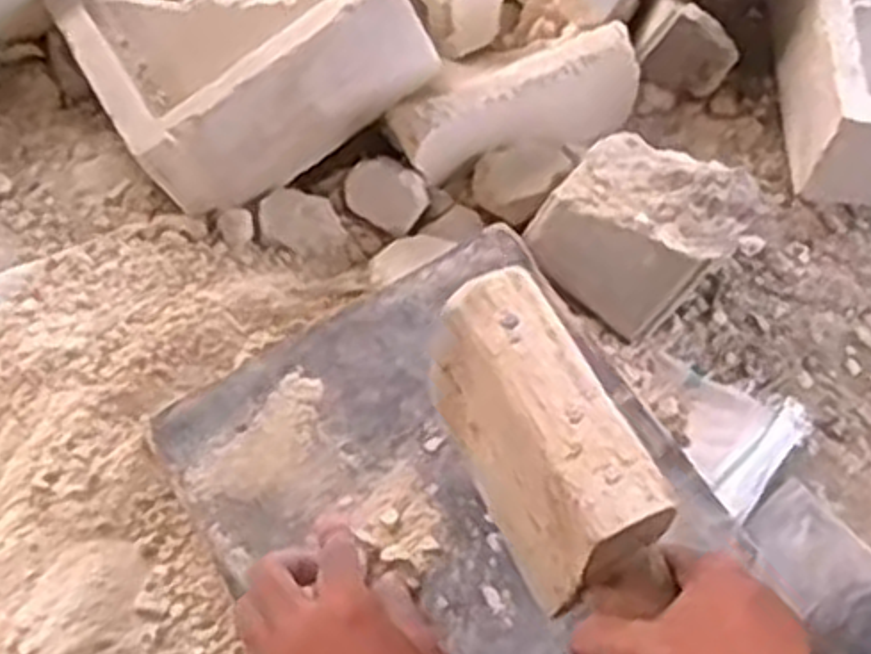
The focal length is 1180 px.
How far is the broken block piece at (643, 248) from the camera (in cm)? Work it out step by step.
Edge pixels: (744, 169), (606, 328)
Real size ≈ 13.5 cm
Size in the image = √((744 - 606)² + (328 - 169)²) = 211 px
Depth = focal length × real size / size in the image = 1180 × 13.5 / 211 = 75.5 cm
